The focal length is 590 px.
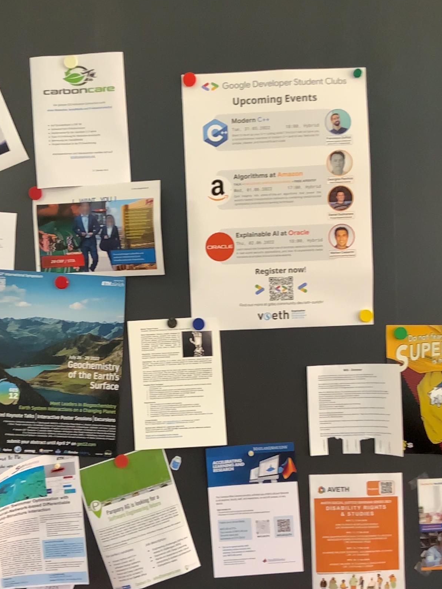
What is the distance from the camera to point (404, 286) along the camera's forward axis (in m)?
1.36

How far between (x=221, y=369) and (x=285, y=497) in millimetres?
327

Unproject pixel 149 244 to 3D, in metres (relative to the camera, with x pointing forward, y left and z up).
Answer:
(1.32, 0.16, 0.11)

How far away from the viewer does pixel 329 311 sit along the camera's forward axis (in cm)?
135

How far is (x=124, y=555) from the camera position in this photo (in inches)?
52.2

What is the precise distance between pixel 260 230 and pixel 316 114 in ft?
0.96

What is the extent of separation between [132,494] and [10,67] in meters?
1.01

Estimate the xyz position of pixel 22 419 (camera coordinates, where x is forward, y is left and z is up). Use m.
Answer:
(1.33, 0.45, -0.28)

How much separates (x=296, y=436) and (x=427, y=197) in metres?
0.62

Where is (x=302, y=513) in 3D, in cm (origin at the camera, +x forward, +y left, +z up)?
(135, -19, -50)

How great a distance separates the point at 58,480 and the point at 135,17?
1.07 metres

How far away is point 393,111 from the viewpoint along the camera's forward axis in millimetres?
1361

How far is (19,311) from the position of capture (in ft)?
4.41

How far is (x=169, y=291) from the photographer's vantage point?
53.2 inches

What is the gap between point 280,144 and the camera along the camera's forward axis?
1349 mm

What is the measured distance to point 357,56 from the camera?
1.36 m

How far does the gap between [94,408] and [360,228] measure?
73cm

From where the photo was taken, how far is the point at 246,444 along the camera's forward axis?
1.35 metres
